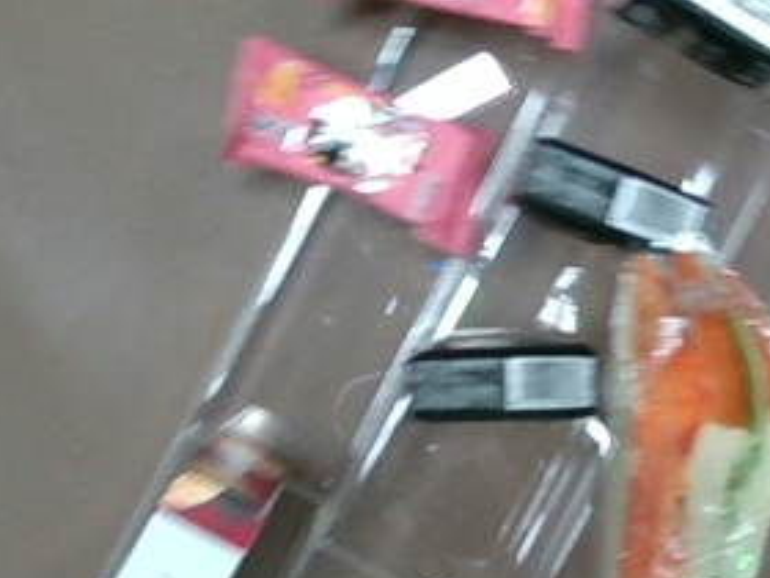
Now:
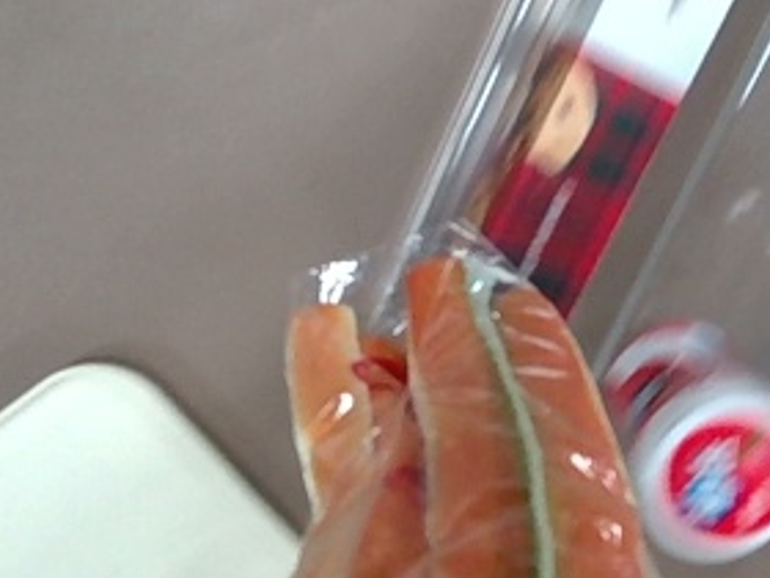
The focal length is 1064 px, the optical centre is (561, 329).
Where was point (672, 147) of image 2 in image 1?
out of view
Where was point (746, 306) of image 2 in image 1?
out of view
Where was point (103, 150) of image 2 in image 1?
out of view
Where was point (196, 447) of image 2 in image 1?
out of view
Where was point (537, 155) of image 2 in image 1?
out of view
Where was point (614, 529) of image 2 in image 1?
out of view
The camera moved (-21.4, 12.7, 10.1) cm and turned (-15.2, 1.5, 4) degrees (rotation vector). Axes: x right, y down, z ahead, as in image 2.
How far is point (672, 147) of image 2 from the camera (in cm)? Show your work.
Match in image 1: out of view, so can't triangulate
Depth ~ 46.9 cm
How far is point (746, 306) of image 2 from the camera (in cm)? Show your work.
Match in image 1: out of view, so can't triangulate
Depth ~ 49.8 cm
